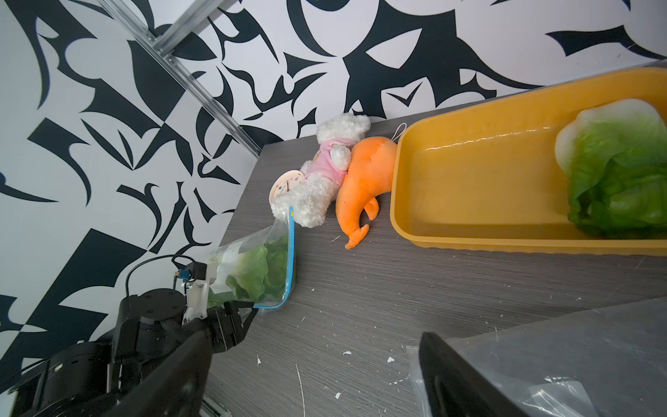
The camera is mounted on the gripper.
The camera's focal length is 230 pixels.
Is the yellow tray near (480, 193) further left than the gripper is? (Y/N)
N
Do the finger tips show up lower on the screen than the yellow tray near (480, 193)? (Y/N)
Y
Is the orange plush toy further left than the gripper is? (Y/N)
N
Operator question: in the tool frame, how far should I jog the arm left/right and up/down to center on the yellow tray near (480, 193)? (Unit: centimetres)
27.7 right, then 7.0 down
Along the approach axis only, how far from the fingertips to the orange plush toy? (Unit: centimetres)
37.6
